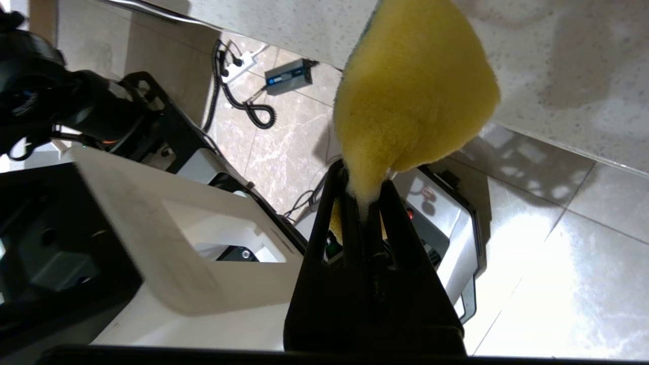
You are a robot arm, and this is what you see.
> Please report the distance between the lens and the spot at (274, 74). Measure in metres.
I'd estimate 1.438 metres.
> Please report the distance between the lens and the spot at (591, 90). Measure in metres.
I'd estimate 0.217 metres.
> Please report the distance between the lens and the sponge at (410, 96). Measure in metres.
I'd estimate 0.115 metres.
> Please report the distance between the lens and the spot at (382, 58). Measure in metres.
I'd estimate 0.113 metres.
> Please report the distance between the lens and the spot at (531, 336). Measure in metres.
I'd estimate 1.015 metres.
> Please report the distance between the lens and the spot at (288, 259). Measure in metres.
I'd estimate 0.361 metres.
